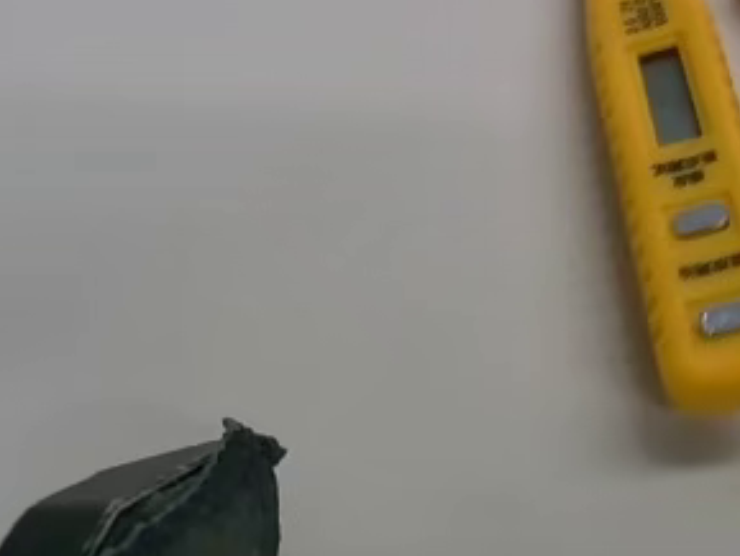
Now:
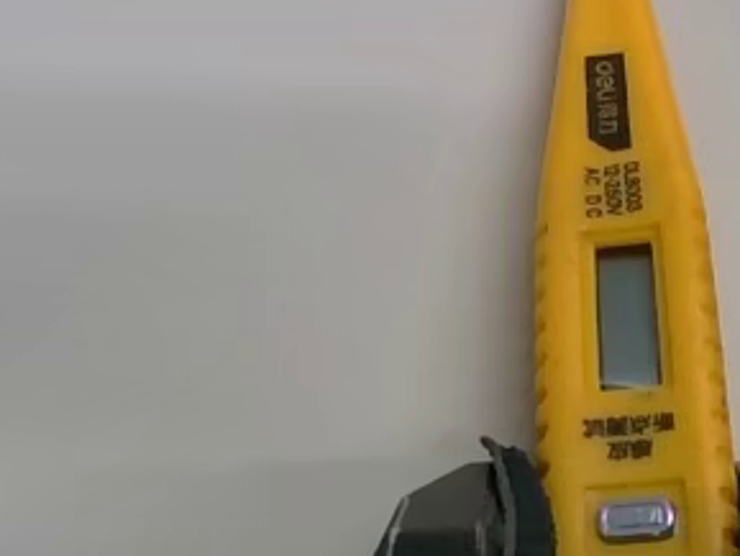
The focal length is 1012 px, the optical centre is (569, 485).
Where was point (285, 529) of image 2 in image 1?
[451, 297]
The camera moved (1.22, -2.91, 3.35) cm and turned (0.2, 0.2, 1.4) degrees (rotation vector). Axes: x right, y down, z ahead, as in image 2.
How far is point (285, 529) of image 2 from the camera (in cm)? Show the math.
Match in image 1: (451, 297)
Lens distortion: small
Without the rotation = (451, 297) rotated by (-0.2, -0.2, -1.4) degrees = (443, 304)
Disparity in y = 304 - 529 = -225 px
Pixels from centre = 304 - 485 = -181 px
Depth = (focal length × move down - pixels from centre × move ahead) / disparity = (1012 × (-2.91) - (-181) × 3.35) / (-225) = (-2944.92 - (-606.35)) / (-225) = -2338.57 / (-225) = 10.4 cm
